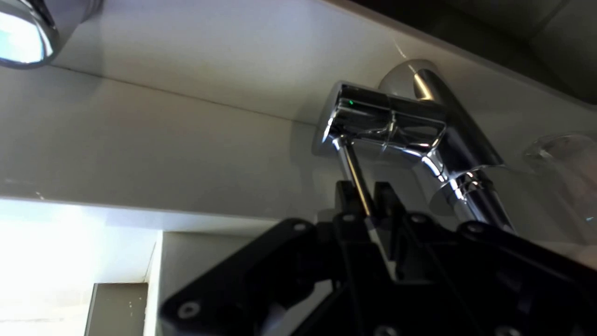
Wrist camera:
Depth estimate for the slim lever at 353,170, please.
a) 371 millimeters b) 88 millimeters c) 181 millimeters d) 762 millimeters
c) 181 millimeters
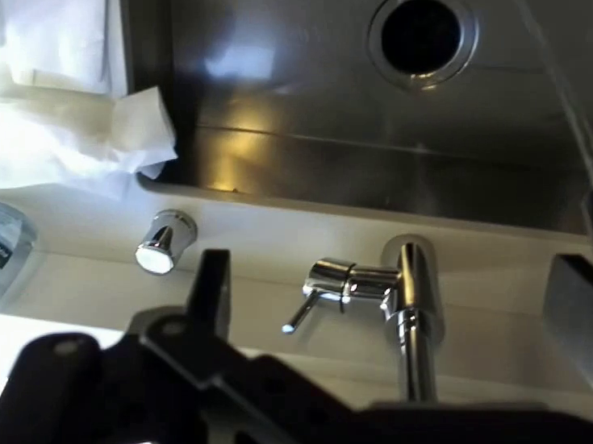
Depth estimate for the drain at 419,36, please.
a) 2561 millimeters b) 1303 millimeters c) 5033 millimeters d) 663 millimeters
d) 663 millimeters
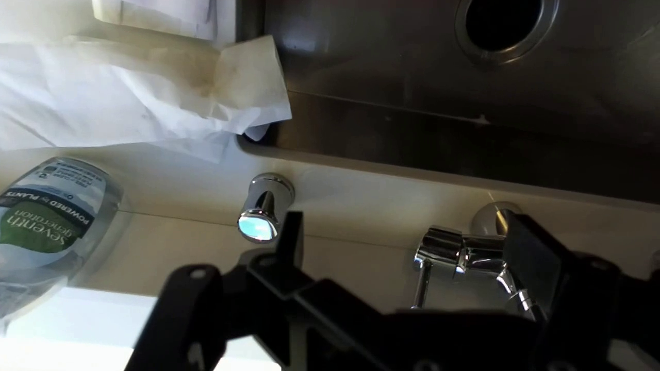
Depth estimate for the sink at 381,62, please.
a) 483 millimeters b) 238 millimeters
a) 483 millimeters
